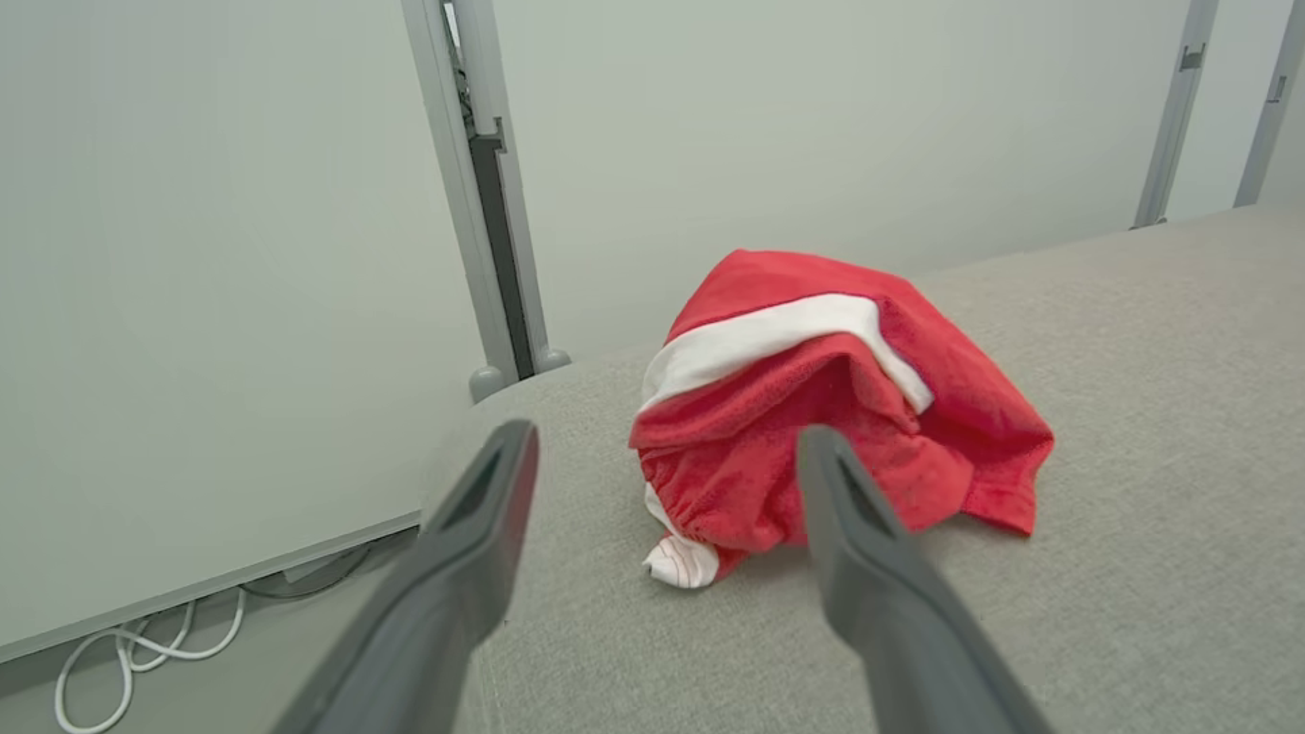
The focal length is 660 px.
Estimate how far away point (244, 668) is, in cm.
70.5
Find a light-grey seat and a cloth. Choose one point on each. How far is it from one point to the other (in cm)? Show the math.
Light-grey seat: pixel (1263, 606), depth ≈ 23.7 cm
Cloth: pixel (806, 342), depth ≈ 23.2 cm
Gap across the image ≈ 20.1 cm
Depth gap = 23.7 - 23.2 = 0.5 cm
Distance = √(gap across the image² + depth gap²) = √(20.1² + 0.5²) = 20.1 cm
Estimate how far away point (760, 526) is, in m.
0.249
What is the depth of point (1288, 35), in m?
0.878
